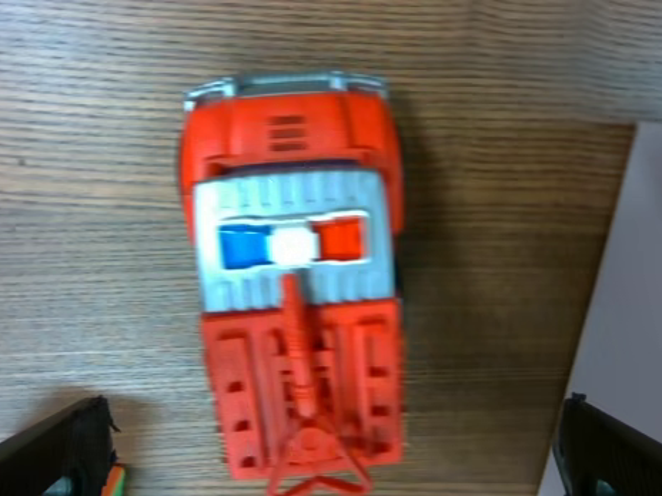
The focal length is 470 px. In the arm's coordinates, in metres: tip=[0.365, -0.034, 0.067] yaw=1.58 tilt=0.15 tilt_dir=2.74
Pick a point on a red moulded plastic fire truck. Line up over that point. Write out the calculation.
Red moulded plastic fire truck: at (297, 328)
Spot straight below the gripper: (328, 383)
Error right in the image: about -0.007 m
Error up in the image: about 0.016 m
Image right, in the arm's axes = (cos(yaw), sin(yaw)) = (cos(1.58), sin(1.58)) = (-0.009, 1.000)
Image up, in the arm's axes = (-sin(yaw), cos(yaw)) = (-1.000, -0.009)
Move = error right * image right + error up * image up = -0.007 * (-0.009, 1.000) + 0.016 * (-1.000, -0.009) = (-0.016, -0.007) m
Goal = tip + move = (0.365, -0.034) + (-0.016, -0.007) = (0.349, -0.041) m
Length of the move = sqrt((-0.016)^2 + (-0.007)^2) = 0.017 m
Lined up before moving (within 0.02 m)? 0.017 < 0.02, so yes
